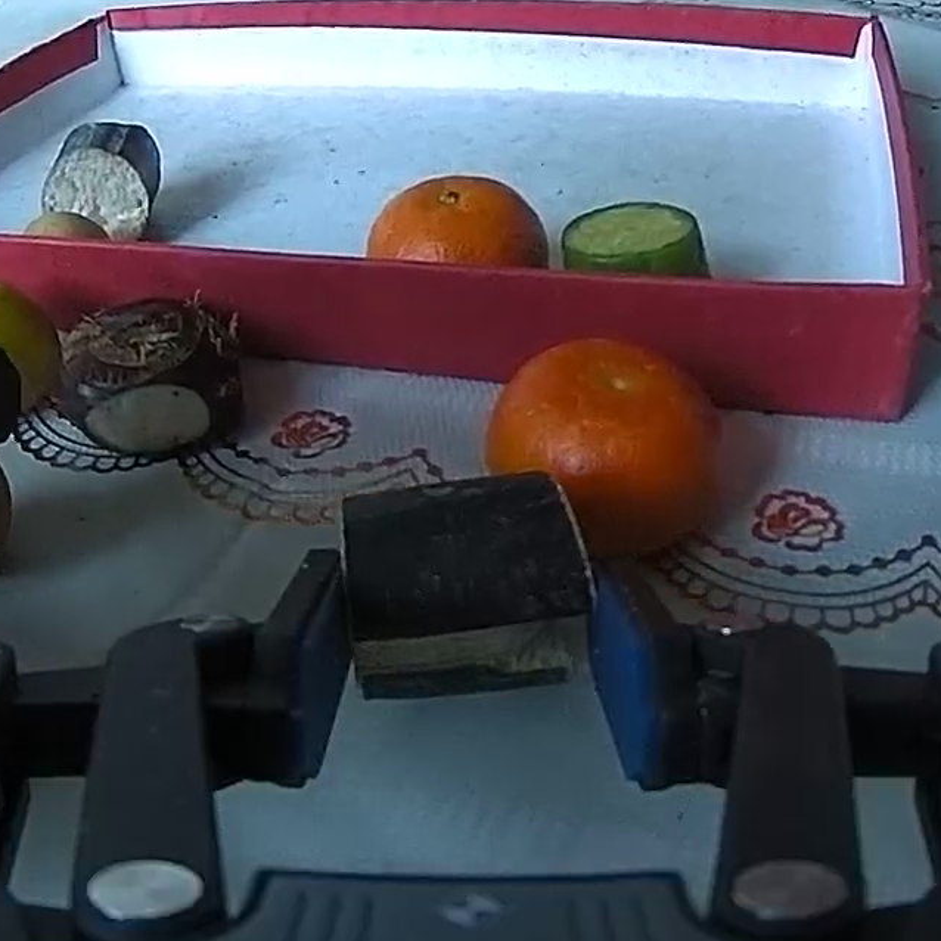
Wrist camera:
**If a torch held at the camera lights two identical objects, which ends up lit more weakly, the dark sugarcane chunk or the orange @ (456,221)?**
the orange

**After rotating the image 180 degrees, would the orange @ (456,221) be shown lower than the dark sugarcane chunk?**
yes

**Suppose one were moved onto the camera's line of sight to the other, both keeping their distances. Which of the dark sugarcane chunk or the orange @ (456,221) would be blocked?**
the orange

